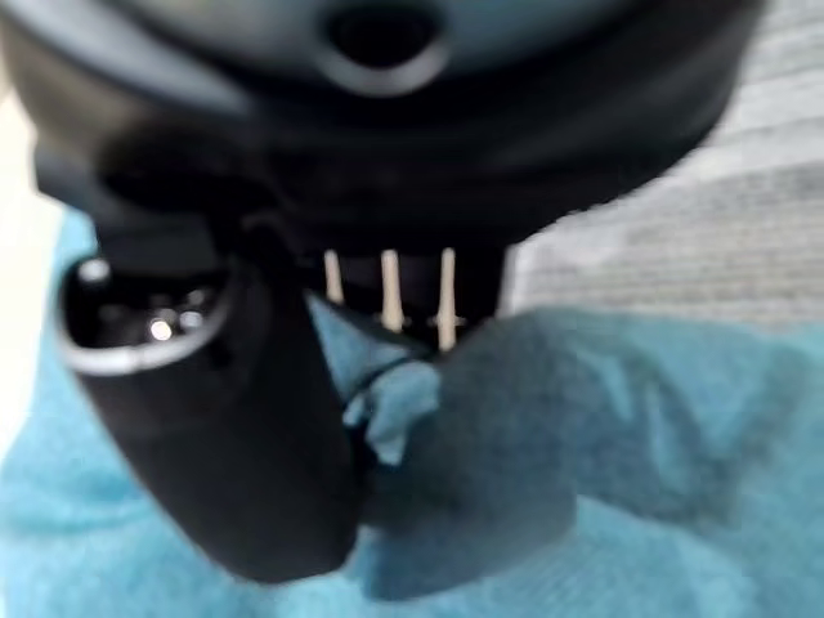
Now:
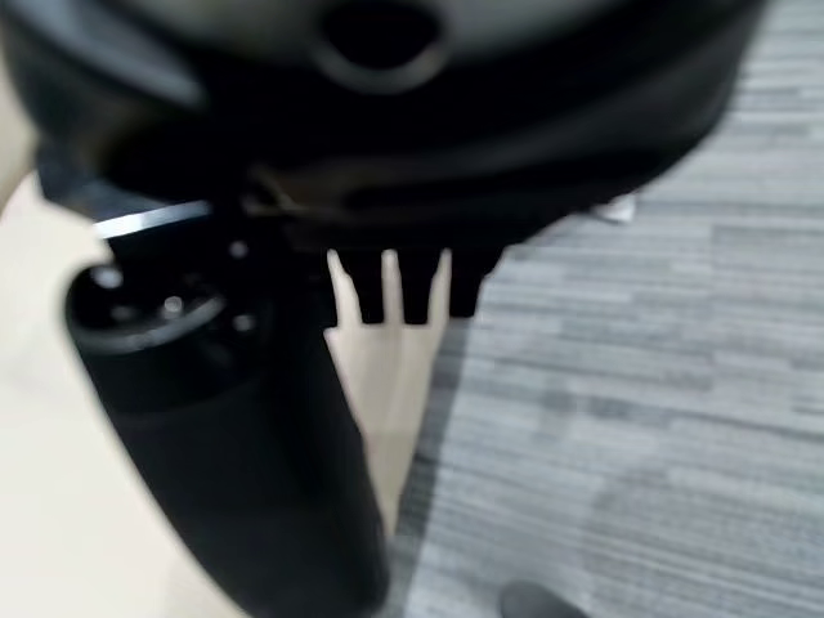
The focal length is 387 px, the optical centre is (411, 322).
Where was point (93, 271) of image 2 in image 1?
on the gripper
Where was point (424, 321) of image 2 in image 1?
moved
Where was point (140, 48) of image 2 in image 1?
on the gripper
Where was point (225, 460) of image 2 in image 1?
on the gripper
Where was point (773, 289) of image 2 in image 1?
out of view
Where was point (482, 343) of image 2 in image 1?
hidden
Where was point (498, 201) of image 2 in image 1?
on the gripper
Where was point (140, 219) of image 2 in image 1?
moved
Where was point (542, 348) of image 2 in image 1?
hidden
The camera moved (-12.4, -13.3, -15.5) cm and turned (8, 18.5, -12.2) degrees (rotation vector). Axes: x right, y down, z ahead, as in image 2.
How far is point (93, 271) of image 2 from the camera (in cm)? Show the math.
In image 1: it moves with the camera, so can't triangulate
Estimated depth ≈ 6.2 cm
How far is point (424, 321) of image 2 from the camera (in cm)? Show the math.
In image 1: it moved, so can't triangulate
Estimated depth ≈ 15.2 cm
